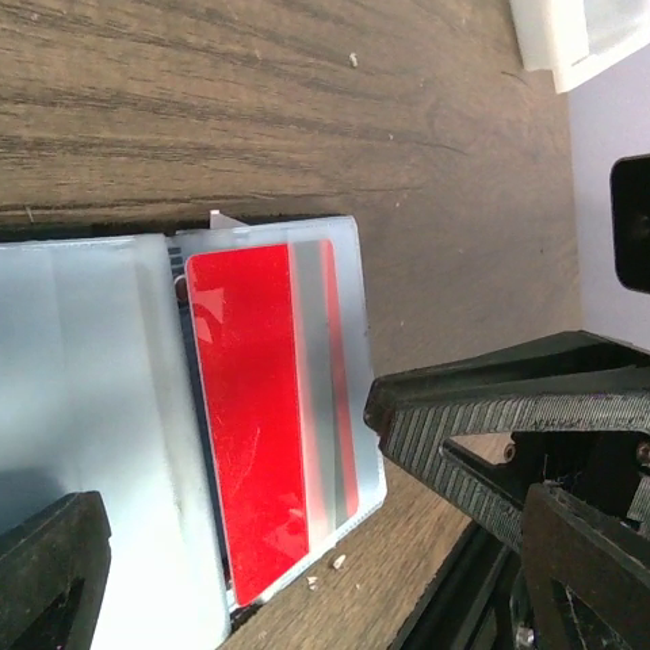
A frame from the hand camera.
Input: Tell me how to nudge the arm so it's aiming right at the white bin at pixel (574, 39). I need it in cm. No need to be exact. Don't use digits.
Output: right seventeen centimetres, up ten centimetres
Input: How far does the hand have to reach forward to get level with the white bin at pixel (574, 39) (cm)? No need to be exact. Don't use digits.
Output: thirty-two centimetres
